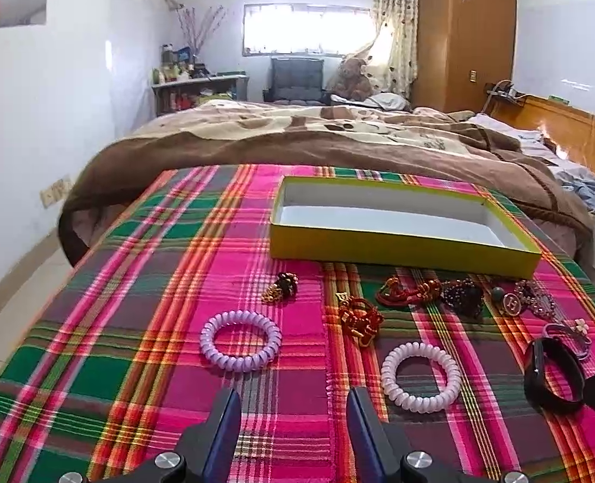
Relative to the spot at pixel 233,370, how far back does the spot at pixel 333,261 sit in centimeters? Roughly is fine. Around 11cm.
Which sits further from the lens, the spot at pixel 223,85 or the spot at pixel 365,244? The spot at pixel 223,85.
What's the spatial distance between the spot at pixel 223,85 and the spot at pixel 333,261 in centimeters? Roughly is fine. Around 277cm.
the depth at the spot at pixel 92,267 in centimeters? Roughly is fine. Around 28cm.
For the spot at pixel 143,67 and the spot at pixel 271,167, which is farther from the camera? The spot at pixel 143,67.
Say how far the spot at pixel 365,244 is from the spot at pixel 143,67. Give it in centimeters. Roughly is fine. Around 271cm.
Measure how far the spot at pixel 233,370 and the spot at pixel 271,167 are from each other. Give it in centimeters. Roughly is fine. Around 43cm.
